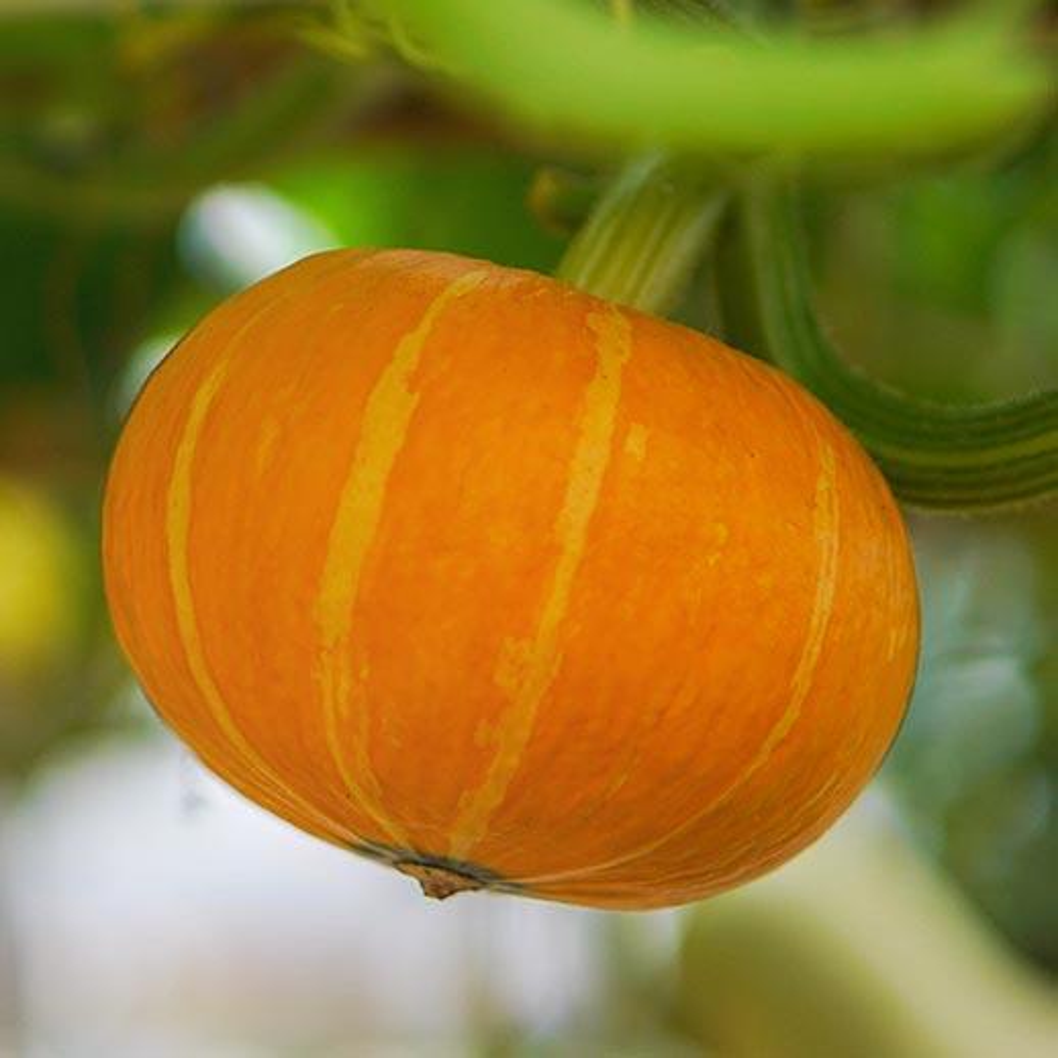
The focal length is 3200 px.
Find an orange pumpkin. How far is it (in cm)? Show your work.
Position in the image: (509, 583)
Opposite edges: (117, 454), (901, 711)
Size in the image = √((901 − 117)² + (711 − 454)²) = 825 px
True size ≈ 16.9 cm
Depth = focal length × true size / size in the image = 3200 × 16.9 / 825 = 65.6 cm
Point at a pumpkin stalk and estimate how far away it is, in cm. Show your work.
Position in the image: (646, 233)
Opposite edges: (589, 293), (703, 172)
Size in the image = √((703 − 589)² + (293 − 172)²) = 166 px
True size ≈ 3.7 cm
Depth = focal length × true size / size in the image = 3200 × 3.7 / 166 = 71.3 cm
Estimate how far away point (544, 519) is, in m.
0.64
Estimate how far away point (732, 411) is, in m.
0.66
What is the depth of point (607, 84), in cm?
45.6
